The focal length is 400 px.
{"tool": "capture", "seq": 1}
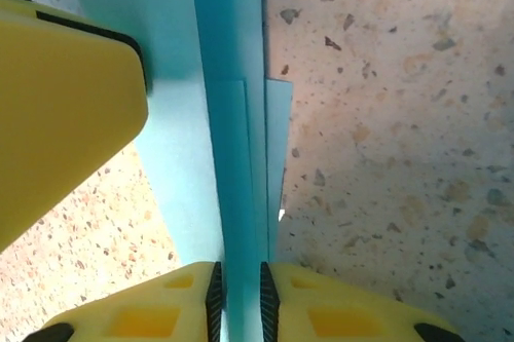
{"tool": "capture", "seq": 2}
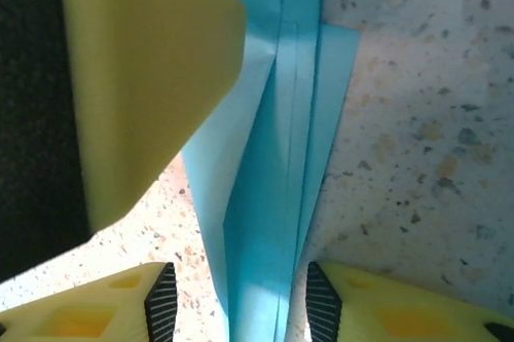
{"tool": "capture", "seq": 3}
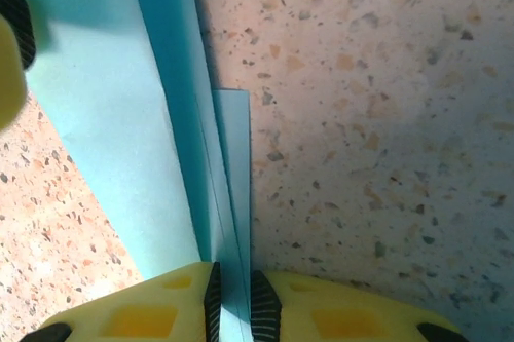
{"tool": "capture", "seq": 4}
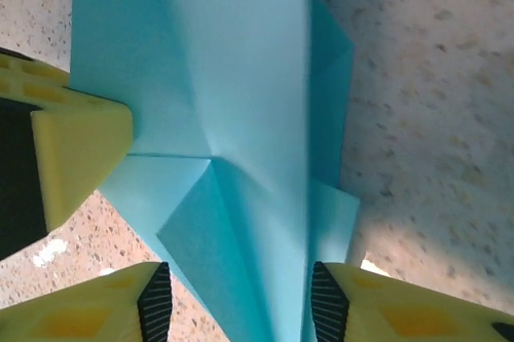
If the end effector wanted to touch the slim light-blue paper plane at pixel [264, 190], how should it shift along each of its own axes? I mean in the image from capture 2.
Right by 0.2 in, then up by 0.8 in, then forward by 0.3 in

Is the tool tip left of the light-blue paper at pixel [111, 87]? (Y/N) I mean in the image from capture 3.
N

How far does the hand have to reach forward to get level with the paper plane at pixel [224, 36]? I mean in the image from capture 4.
Roughly 2.0 in

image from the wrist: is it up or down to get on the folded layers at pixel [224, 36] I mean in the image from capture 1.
Up

